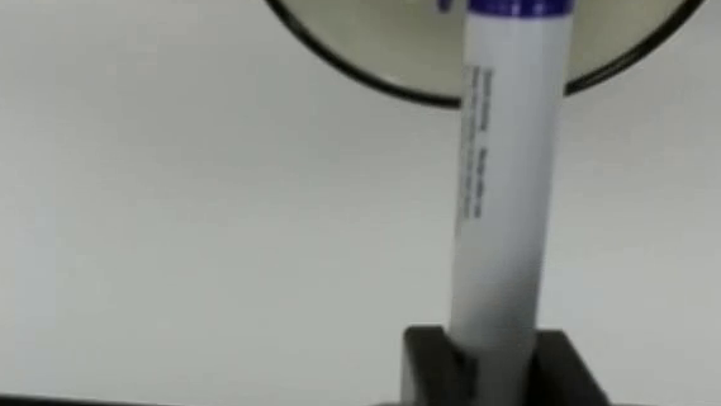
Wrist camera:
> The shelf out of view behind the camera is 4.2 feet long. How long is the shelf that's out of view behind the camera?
4.2 feet
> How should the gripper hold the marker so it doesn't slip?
Firmly, around the barrel
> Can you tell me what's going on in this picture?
A dark gripper holds a white marker with a purple band over a pale surface, with a cream-coloured round object with a dark rim partly in view at the top.
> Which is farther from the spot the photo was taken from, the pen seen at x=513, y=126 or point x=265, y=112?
point x=265, y=112
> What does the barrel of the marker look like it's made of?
It looks like smooth white plastic.
